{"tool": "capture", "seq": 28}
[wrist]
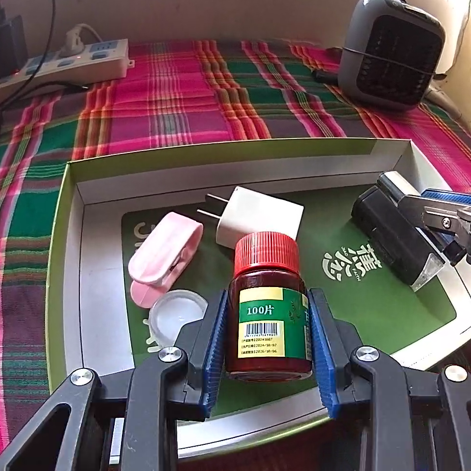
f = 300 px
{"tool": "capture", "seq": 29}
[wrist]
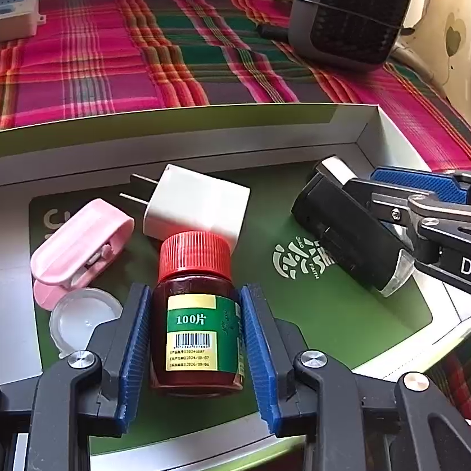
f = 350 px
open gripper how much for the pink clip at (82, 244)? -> 0.9 in.
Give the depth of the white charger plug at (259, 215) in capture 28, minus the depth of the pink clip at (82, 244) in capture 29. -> 1.3 in.
